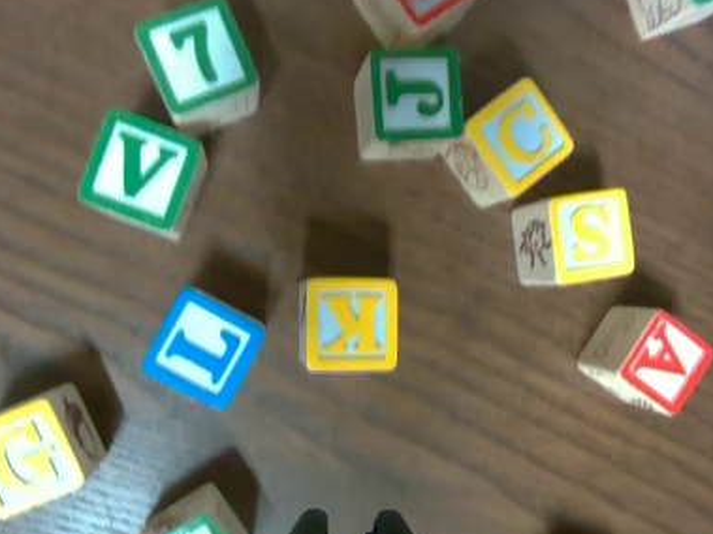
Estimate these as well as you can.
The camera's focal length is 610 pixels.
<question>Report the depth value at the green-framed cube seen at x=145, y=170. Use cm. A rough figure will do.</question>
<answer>Roughly 19cm from the viewpoint.</answer>
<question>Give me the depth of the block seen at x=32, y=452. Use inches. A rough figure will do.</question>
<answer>7in.</answer>
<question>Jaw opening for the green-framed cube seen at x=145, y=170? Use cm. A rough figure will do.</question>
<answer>I'd estimate 3cm.</answer>
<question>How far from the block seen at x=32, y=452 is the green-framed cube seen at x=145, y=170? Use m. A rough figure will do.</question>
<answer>Somewhere around 0.09m.</answer>
